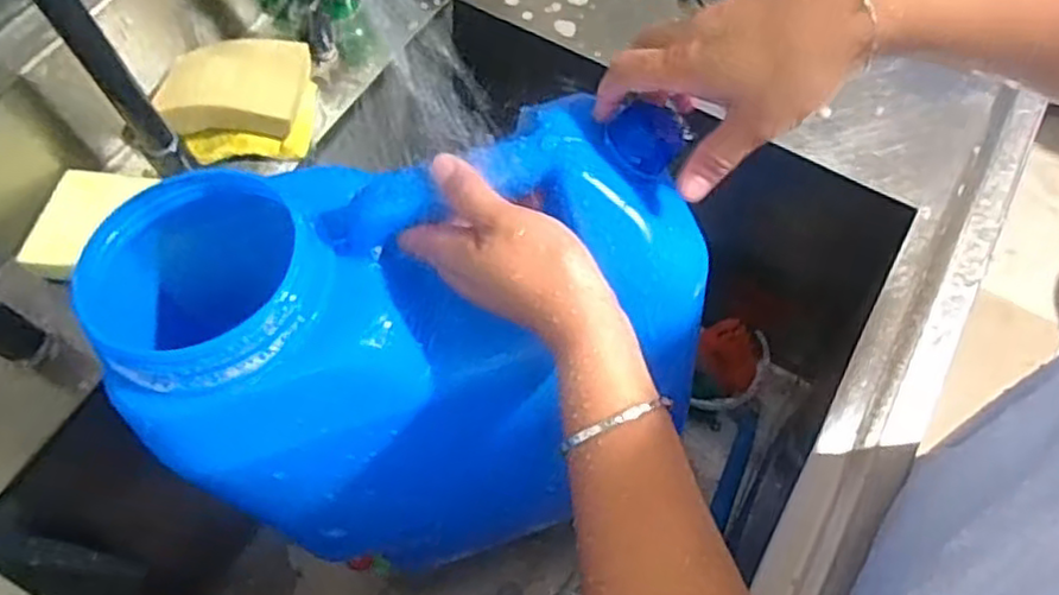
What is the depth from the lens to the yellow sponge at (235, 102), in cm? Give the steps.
Edges: (152, 101), (317, 101)
Physical size parallel to the image plane ≈ 12.2 cm
Size in pixels = 317 - 152 = 165 px
Focal length ≈ 780 px
Distance from the camera = focal length * physical size / size in pixels = 780 * 12.2 / 165 = 57.7 cm
